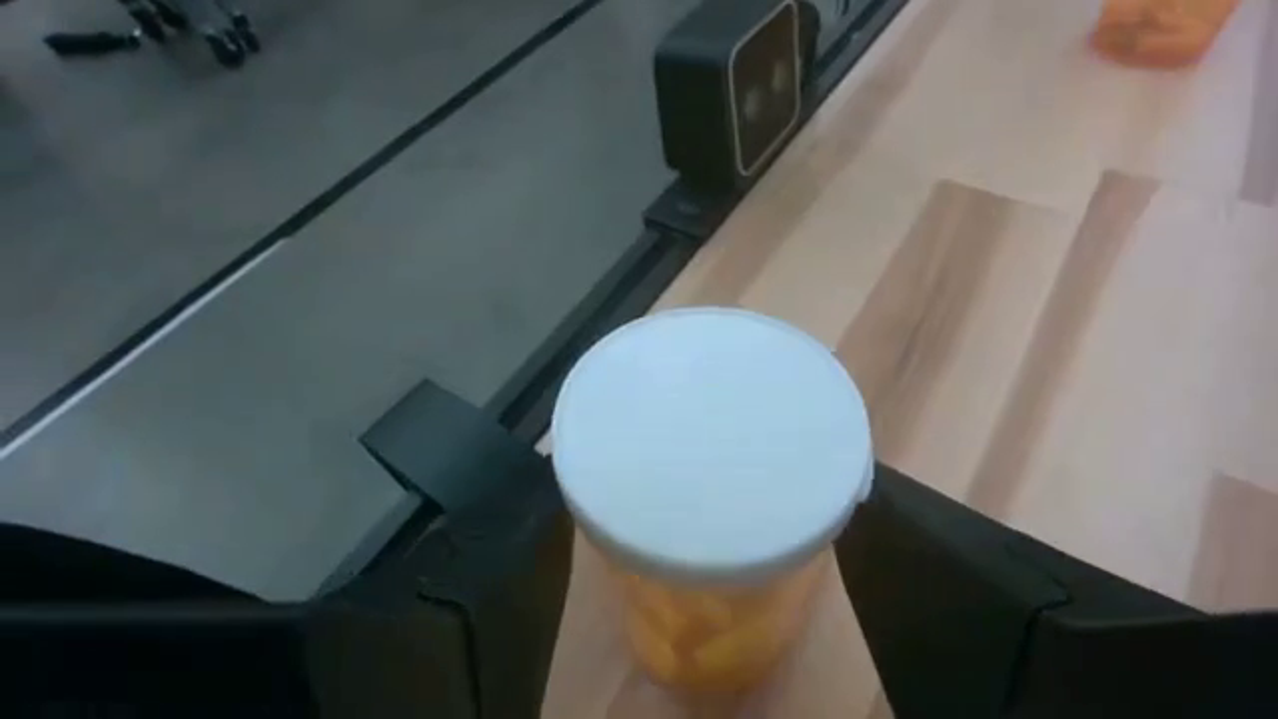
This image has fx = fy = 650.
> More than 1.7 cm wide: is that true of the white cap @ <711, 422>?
Yes.
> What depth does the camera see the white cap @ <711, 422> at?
8.8 cm.
